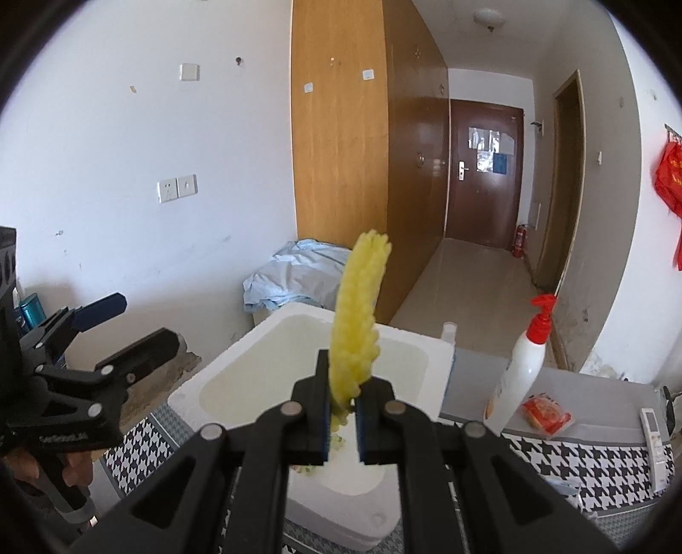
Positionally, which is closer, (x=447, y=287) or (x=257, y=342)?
(x=257, y=342)

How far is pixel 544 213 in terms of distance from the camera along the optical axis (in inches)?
80.49

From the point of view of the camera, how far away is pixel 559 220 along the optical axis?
178.3 centimetres

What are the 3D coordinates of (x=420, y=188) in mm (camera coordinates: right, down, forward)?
(595, -767, 1809)

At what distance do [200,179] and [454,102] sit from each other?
3388 millimetres

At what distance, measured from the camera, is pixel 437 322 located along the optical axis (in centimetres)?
175.9

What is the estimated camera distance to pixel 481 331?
164.5cm

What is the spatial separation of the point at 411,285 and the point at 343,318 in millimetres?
2198

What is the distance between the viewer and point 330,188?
1369mm

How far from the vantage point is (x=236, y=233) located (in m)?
1.194

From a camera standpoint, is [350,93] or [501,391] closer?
[501,391]

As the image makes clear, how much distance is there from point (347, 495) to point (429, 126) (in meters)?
2.378

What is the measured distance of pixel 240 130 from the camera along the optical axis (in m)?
1.017

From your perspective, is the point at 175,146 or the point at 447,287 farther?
the point at 447,287

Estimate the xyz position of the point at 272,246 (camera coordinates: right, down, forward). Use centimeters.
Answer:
(-39.3, -24.7, 144.8)

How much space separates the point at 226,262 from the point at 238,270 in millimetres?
97

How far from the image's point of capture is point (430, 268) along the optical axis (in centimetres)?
259.2
